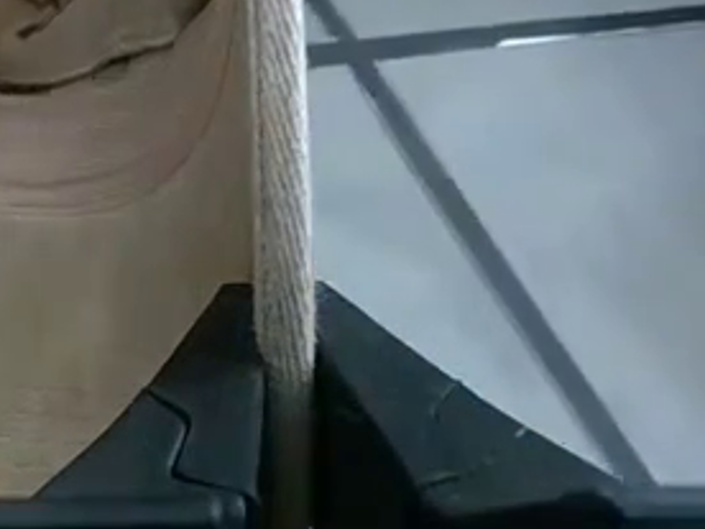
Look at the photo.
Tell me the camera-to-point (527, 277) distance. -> Around 6.3 ft.
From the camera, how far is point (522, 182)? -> Around 6.9 ft.
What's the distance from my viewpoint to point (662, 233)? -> Around 7.3 ft.
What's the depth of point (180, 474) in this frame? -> Around 0.2 ft.
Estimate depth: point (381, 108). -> Around 6.6 ft.
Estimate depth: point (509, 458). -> Around 0.2 ft.
